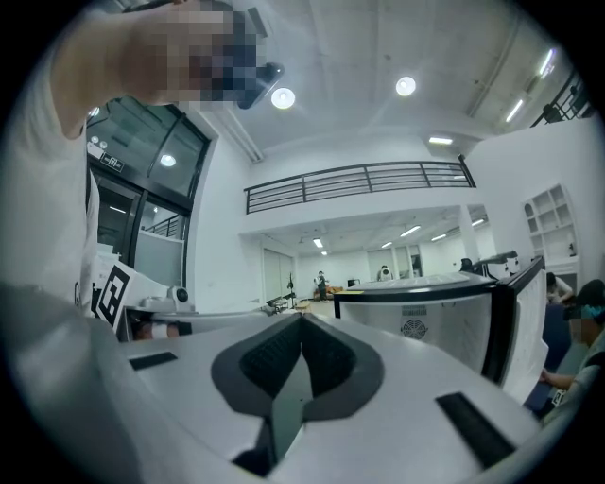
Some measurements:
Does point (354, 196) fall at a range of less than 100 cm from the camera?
no
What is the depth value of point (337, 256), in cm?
729.3 cm
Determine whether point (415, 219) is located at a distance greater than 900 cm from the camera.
no
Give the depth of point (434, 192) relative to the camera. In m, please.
2.494 m
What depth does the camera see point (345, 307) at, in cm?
39.6 cm
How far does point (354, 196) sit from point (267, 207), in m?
2.054 m
